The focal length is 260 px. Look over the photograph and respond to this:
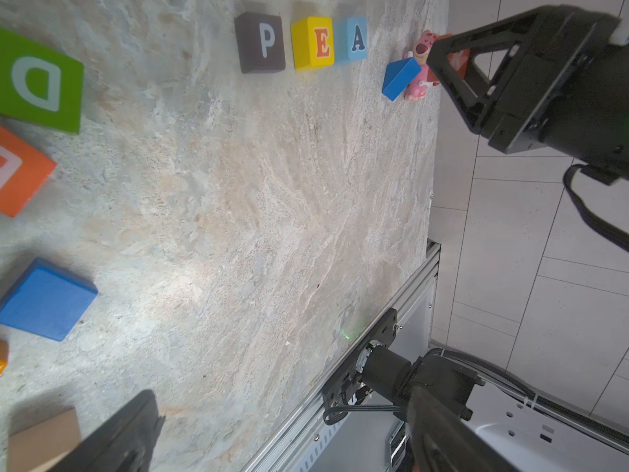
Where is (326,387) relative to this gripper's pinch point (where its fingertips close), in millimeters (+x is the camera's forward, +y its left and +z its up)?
(281, -27, -148)

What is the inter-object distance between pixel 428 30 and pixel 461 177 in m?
0.280

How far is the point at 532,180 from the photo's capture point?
19.82 inches

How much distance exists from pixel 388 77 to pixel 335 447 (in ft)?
1.728

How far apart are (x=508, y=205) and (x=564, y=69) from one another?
0.426m

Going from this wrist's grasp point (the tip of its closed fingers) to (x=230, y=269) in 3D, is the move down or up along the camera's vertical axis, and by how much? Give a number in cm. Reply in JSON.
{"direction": "up", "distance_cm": 2.8}

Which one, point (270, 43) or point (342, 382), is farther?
point (342, 382)

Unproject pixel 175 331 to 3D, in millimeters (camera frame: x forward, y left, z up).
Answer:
(183, 104, -67)

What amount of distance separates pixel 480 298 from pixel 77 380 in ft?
2.341

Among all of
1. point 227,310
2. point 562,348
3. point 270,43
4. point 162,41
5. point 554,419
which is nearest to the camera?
point 162,41

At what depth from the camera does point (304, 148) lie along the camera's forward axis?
24.6 centimetres

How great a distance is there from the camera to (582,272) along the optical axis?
0.512m

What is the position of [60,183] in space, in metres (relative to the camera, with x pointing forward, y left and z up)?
(0.119, 0.127, 0.025)

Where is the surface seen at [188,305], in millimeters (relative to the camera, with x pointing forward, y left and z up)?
(187, 96, -49)

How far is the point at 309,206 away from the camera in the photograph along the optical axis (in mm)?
269

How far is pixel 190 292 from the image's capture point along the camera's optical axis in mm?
186

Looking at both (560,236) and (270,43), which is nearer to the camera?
(270,43)

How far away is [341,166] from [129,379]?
10.25 inches

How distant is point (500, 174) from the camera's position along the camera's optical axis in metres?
0.526

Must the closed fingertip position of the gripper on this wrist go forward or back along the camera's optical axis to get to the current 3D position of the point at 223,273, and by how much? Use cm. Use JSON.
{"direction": "forward", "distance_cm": 11.3}

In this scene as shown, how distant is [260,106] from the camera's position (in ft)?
0.659

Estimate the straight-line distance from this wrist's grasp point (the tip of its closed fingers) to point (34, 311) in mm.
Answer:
125

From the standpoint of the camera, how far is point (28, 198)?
101mm

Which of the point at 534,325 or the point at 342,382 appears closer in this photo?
the point at 342,382

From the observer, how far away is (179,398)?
0.197 metres

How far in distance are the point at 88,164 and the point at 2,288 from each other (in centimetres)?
6.9

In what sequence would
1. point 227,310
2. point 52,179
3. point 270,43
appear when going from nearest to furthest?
point 52,179 < point 270,43 < point 227,310
